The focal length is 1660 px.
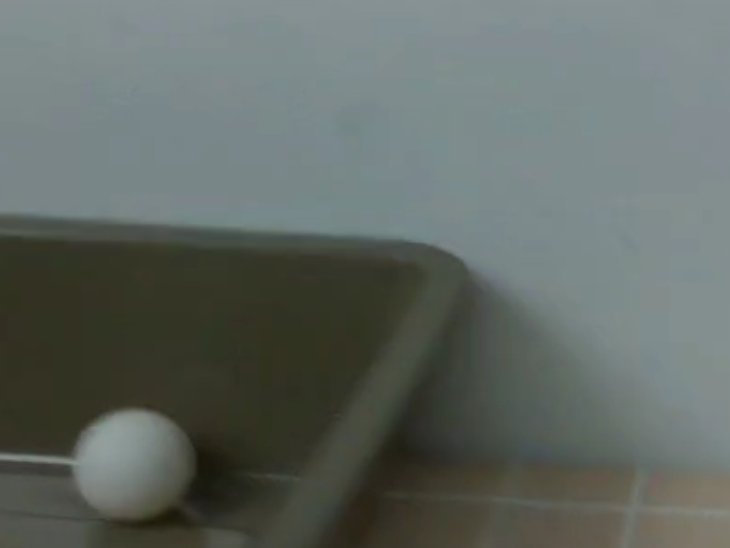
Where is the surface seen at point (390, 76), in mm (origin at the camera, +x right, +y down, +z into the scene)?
(9, -69, 590)

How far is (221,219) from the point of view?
2.081ft

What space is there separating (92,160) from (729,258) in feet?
0.774

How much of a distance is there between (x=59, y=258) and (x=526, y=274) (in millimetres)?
169

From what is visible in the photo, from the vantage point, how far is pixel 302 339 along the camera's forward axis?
0.613 metres

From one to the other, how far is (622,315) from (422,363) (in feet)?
0.374

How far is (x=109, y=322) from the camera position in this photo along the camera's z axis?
2.070ft

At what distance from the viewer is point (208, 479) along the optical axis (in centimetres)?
63.8

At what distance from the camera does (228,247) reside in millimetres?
609

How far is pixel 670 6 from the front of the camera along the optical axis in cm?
55.2

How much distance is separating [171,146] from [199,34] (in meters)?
0.045

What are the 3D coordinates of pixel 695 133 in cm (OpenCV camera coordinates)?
(11.4, -4.9, 56.9)

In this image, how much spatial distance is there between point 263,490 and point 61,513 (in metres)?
0.072

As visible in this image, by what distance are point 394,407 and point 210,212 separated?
0.534 feet

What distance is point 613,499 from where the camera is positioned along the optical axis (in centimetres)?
60.9

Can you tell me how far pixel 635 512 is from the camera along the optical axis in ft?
1.966

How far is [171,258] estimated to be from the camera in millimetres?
616

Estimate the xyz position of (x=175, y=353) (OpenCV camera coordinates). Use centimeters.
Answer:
(-6.9, 3.0, 62.8)
